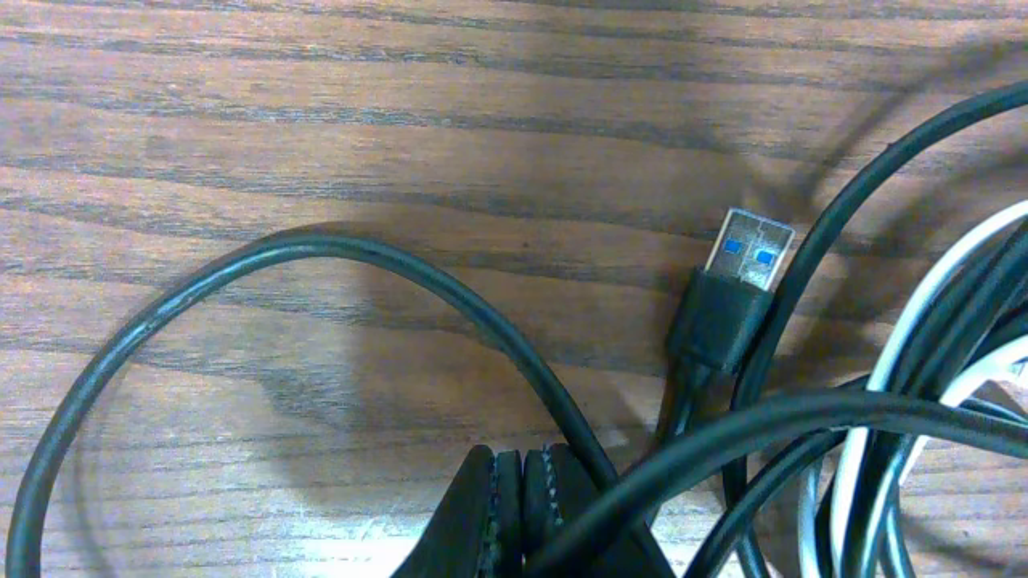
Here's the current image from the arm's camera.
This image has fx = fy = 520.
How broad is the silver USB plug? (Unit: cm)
1.3 cm
